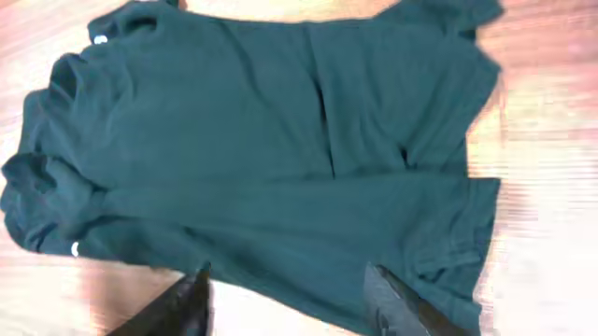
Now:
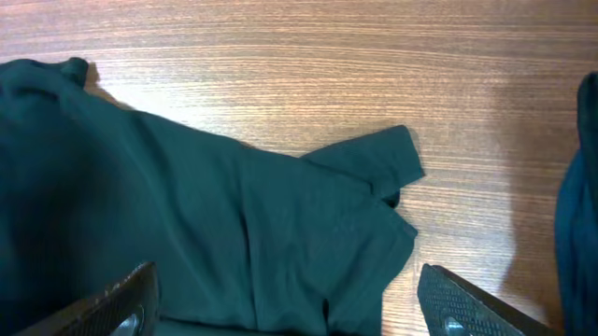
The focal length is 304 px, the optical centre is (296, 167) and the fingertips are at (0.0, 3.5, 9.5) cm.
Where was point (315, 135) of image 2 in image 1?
[380, 2]
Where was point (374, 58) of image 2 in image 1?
out of view
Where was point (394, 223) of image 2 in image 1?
[472, 54]
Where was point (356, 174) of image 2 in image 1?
[426, 18]
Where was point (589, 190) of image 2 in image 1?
out of view
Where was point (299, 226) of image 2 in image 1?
[371, 80]
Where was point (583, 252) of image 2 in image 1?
out of view
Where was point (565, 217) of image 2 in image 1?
out of view
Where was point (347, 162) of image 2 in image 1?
[415, 12]
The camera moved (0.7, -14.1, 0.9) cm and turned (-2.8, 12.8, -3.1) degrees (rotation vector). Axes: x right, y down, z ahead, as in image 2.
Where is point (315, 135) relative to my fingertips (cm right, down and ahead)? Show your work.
Same point in image 1: (380, 2)
Lens distortion: small
Corrected for the turn = (380, 2) rotated by (2.8, -12.8, 3.1) degrees = (320, -8)
Disparity in y = -8 − 135 = -143 px
Pixels from centre = -8 − 167 = -175 px
Depth = (focal length × move down − pixels from centre × move ahead) ÷ disparity = (304 × (-14.1) − (-175) × 0.9) ÷ (-143) = (-4286.4 − (-157.5)) ÷ (-143) = -4128.9 ÷ (-143) = 28.9 cm
Right of the camera = (x − centre x) × depth ÷ focal length = (315 − 296) × 28.9 ÷ 304 = 1.8 cm
Down from the camera = (y − centre y) × depth ÷ focal length = (135 − 167) × 28.9 ÷ 304 = -3.0 cm
Offset = (right, down, depth) − fingertips = (1.8, -3.0, 28.9) − (0.0, 3.5, 9.5) = (1.8, -6.5, 19.4) cm
Would closing now pinch that exact spot? no
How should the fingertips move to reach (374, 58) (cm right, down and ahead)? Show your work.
Same point in image 1: out of view, so can't triangulate
Depth by eye ≈ 28.5 cm
Right of the camera = (x − centre x) × depth ÷ focal length = (374 − 296) × 28.5 ÷ 304 = 7.3 cm
Down from the camera = (y − centre y) × depth ÷ focal length = (58 − 167) × 28.5 ÷ 304 = -10.2 cm
Offset = (right, down, depth) − fingertips = (7.3, -10.2, 28.5) − (0.0, 3.5, 9.5) = (7.3, -13.7, 19.0) cm
Would closing now pinch that exact spot? no
